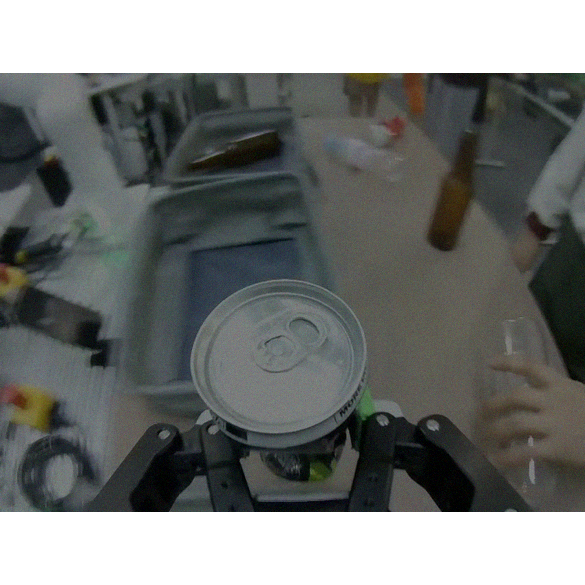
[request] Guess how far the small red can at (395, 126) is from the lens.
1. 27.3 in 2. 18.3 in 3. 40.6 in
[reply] 1
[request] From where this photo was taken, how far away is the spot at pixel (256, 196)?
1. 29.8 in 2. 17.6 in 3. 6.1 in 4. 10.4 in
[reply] 2
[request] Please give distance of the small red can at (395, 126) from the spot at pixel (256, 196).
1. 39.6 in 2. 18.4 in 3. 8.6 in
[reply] 2
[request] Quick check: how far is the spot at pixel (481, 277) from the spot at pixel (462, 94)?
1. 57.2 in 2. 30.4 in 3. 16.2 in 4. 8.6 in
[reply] 1
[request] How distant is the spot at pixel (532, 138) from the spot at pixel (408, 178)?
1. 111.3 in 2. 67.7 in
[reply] 1
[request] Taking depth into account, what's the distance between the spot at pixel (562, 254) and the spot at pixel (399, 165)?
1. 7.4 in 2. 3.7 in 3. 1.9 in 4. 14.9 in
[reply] 4
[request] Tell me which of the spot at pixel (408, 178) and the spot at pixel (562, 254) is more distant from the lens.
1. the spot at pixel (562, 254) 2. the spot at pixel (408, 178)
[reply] 2
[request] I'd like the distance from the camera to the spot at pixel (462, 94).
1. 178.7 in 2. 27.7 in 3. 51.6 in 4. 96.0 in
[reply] 3
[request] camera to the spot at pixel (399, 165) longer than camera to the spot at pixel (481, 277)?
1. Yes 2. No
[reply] 1
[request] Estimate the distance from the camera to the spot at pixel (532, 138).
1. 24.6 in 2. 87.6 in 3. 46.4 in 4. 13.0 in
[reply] 2
